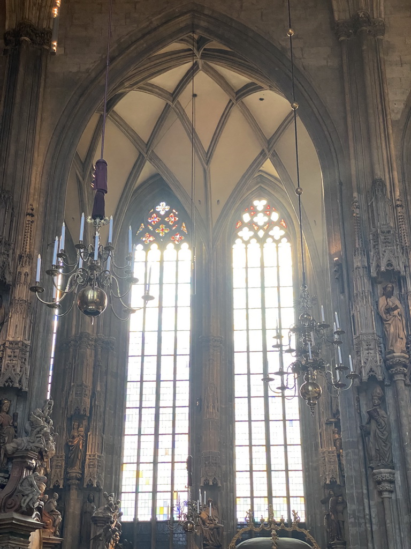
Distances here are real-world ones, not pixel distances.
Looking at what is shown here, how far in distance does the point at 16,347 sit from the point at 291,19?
34.0 feet

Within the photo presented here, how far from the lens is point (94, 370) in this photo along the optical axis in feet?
69.6

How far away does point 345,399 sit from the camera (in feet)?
45.7

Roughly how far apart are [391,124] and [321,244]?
22.4 ft

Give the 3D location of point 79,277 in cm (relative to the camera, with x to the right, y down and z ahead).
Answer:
(-183, 5, 1055)

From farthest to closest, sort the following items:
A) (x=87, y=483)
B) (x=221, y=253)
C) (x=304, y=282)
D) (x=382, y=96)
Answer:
(x=221, y=253) → (x=87, y=483) → (x=382, y=96) → (x=304, y=282)

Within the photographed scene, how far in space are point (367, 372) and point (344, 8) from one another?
9097mm

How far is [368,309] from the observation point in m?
14.0

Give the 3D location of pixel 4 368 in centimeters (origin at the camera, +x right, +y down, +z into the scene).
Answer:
(-380, 176, 1373)

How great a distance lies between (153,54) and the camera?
722 inches

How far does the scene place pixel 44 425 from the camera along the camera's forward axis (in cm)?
1326

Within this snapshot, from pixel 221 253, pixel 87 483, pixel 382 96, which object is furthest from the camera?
pixel 221 253

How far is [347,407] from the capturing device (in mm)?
13859

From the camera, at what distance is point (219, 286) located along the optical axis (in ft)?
74.9

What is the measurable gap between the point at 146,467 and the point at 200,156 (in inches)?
386

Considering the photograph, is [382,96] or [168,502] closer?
[382,96]

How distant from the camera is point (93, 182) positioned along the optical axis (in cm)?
959

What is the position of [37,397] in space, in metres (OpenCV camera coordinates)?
(-3.31, 2.40, 14.31)

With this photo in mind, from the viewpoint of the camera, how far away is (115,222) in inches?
922

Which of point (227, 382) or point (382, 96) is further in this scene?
point (227, 382)

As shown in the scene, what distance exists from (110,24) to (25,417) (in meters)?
9.36

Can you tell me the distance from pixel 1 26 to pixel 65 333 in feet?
29.1

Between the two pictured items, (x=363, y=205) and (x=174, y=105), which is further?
(x=174, y=105)
